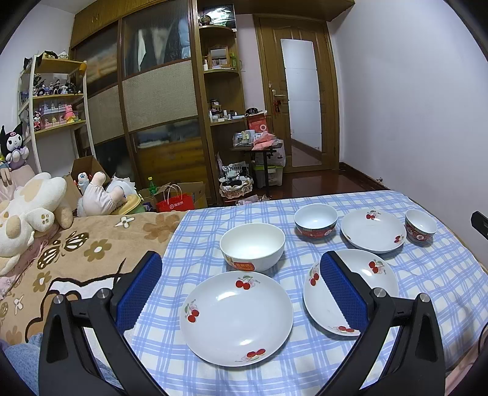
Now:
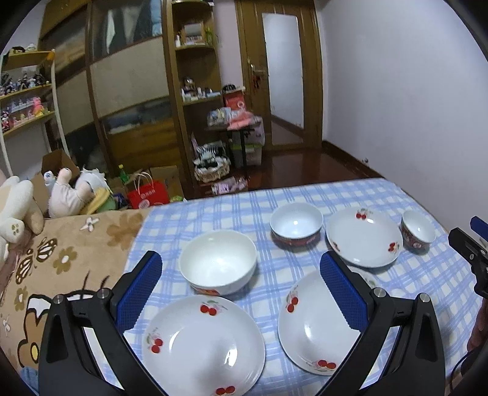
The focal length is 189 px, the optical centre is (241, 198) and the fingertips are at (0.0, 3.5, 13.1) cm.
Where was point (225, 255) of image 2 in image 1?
[258, 239]
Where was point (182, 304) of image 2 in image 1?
[219, 280]
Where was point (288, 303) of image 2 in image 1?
[311, 277]
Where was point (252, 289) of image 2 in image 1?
[280, 270]
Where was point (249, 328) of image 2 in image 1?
[279, 296]
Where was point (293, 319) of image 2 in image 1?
[315, 291]
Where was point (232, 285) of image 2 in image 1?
[264, 261]
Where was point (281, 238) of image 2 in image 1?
[304, 229]
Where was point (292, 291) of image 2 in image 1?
[314, 268]
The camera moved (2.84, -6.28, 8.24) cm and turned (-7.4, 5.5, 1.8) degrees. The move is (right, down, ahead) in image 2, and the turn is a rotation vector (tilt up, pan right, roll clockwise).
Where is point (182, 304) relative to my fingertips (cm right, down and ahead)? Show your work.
In image 1: (219, 280)
Lens distortion: too large to triangulate
Depth by eye ≈ 26.3 cm
Right of the camera ≈ -9.7 cm
Down from the camera ≈ 17.5 cm
From the fingertips = (right, down, depth) - fingertips = (-9.7, 17.5, 26.3) - (0.0, 3.5, 13.1) = (-9.7, 14.0, 13.2) cm
Between the fingers? no
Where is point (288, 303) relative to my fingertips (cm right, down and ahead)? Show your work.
In image 1: (311, 277)
Lens distortion: too large to triangulate
Depth by eye ≈ 25.4 cm
Right of the camera ≈ 7.3 cm
Down from the camera ≈ 16.3 cm
From the fingertips = (right, down, depth) - fingertips = (7.3, 16.3, 25.4) - (0.0, 3.5, 13.1) = (7.3, 12.8, 12.3) cm
Between the fingers? no
